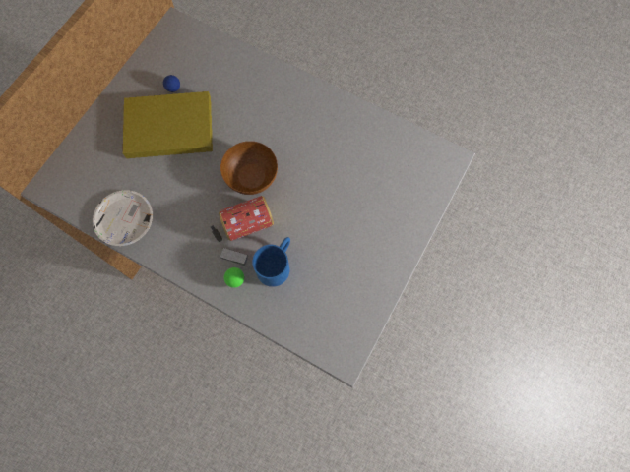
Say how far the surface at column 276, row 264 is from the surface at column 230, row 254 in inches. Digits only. 4
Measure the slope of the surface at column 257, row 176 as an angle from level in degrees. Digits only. 0
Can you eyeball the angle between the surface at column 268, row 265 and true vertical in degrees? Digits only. 90
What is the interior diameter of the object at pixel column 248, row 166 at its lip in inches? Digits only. 5
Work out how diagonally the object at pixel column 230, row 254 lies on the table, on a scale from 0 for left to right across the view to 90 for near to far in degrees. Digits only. 17
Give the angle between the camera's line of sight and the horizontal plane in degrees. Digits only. 72
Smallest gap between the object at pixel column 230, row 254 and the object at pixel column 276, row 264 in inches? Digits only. 1
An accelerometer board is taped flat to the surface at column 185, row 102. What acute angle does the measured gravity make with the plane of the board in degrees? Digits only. 90
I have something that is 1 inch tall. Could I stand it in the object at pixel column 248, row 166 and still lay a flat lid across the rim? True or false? true
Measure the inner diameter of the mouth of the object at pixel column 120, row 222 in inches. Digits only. 5
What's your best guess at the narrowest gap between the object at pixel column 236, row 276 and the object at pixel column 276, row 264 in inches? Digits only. 1
